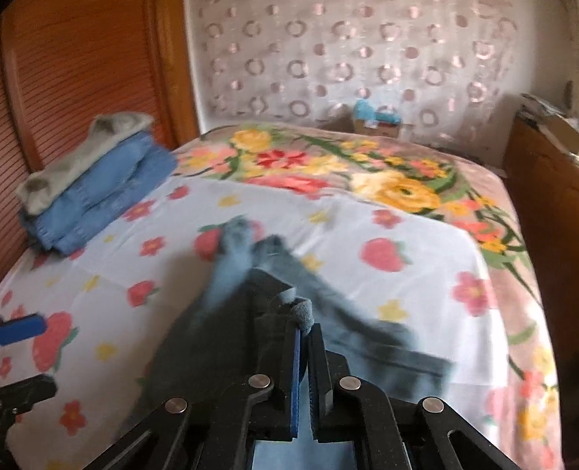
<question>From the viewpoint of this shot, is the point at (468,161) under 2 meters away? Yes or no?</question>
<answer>yes</answer>
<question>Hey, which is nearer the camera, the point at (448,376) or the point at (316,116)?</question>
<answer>the point at (448,376)</answer>
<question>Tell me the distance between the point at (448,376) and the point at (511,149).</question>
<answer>about 1.98 meters</answer>
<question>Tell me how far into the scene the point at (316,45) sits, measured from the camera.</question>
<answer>about 1.50 meters</answer>
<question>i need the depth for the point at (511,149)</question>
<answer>about 1.33 meters</answer>
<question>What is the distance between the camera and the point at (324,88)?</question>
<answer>about 1.69 meters</answer>
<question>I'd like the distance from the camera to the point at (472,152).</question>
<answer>about 1.52 meters</answer>
